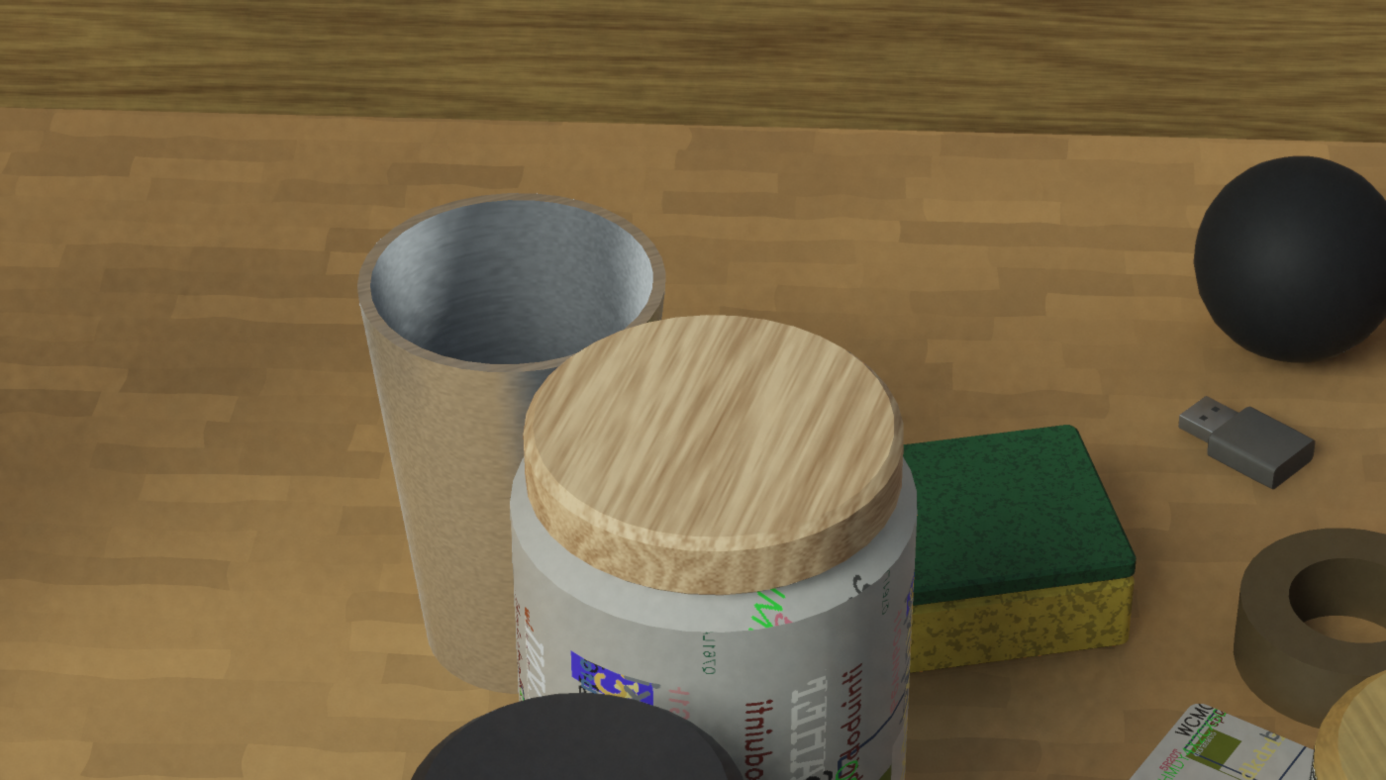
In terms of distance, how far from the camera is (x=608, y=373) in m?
0.719

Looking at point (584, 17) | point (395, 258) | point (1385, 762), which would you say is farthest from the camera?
point (584, 17)

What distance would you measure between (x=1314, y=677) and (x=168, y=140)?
405 millimetres

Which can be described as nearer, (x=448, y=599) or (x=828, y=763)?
(x=828, y=763)

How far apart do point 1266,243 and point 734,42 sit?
38.3 cm

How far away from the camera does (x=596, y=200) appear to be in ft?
3.365

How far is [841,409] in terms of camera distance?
27.93 inches

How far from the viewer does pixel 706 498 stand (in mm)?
687

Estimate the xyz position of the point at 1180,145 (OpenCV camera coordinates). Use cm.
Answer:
(14.7, -7.4, 104.8)

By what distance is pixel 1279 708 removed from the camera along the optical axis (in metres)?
0.847

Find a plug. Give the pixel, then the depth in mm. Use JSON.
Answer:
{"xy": [1248, 440], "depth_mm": 921}

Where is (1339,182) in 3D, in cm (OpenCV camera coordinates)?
(17.4, -5.6, 93.2)

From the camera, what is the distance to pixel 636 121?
1296 millimetres

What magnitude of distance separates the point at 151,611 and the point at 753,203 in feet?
0.786

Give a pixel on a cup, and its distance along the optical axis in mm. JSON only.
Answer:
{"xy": [473, 414], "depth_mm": 790}

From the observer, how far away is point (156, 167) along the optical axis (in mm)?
1040

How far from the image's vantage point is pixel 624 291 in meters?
0.833

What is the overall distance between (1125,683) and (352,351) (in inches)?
9.61
